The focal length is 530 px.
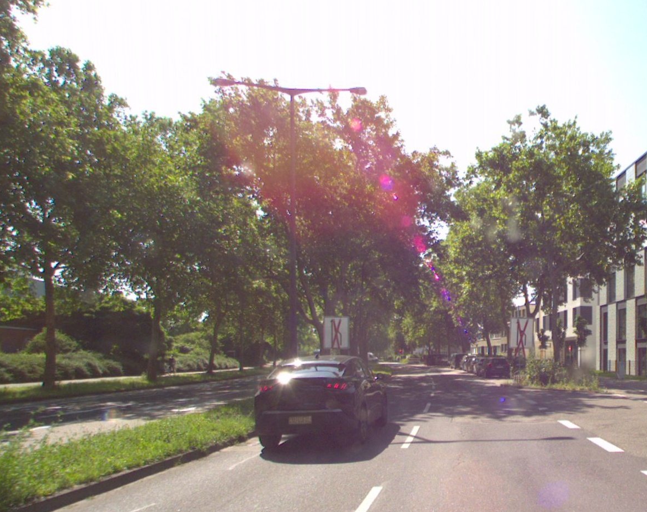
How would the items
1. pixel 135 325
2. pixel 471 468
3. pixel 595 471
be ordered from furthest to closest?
pixel 135 325 > pixel 471 468 > pixel 595 471

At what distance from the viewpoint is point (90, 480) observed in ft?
23.8

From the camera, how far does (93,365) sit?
154 ft

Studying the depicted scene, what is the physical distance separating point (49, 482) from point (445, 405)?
1192cm

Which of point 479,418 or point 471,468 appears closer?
point 471,468

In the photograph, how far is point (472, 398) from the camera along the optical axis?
18.2m

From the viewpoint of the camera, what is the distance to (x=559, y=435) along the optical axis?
360 inches

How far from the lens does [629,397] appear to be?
650 inches

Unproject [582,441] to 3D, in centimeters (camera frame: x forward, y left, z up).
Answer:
(828, -448, -313)

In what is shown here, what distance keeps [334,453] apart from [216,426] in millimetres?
3108

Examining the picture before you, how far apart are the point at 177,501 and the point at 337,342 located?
21192 millimetres

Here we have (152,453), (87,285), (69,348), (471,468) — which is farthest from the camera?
(69,348)

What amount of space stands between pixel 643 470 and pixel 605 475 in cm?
64

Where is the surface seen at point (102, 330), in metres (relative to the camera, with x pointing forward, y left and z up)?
(54.56, 18.62, -7.06)

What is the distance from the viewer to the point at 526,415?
506 inches

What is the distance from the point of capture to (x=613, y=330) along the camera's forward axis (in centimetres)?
4423

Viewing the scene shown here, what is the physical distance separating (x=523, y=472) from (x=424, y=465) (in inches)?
59.8

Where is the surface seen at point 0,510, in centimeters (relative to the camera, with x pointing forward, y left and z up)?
(600, 307, -252)

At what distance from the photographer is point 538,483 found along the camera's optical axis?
18.5 ft

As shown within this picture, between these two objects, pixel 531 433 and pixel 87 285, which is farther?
pixel 87 285

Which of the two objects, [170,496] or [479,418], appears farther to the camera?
[479,418]

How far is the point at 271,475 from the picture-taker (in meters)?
7.47

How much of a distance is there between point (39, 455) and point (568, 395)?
55.9 feet
